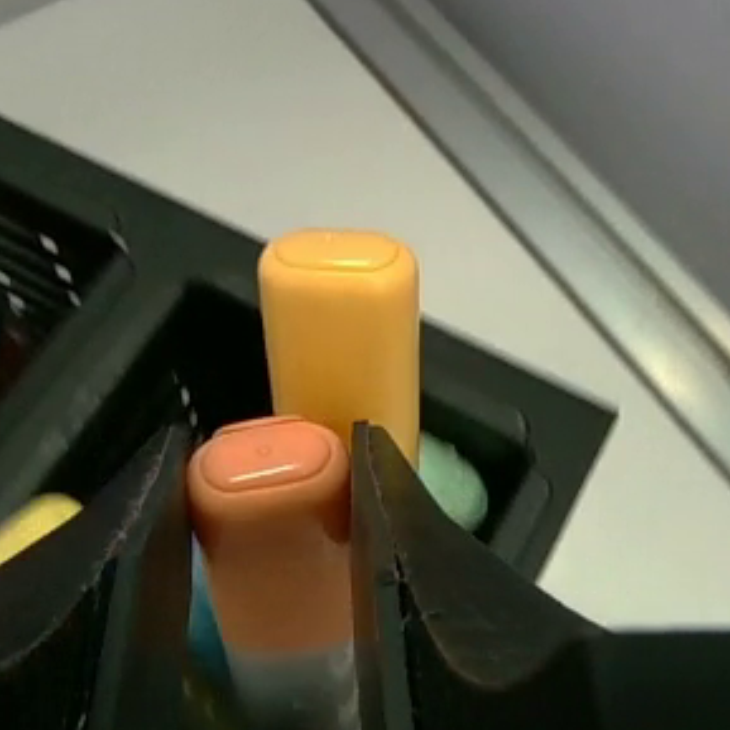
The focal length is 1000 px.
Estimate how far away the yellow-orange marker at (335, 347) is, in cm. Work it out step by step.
True span ~ 2.3 cm
Edges: (266, 347), (420, 347)
Span in the image = 420 - 266 = 154 px
Depth = focal length * true span / span in the image = 1000 * 2.3 / 154 = 14.9 cm
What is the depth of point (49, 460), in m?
0.182
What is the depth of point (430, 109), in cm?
40.3
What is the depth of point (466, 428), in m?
0.184
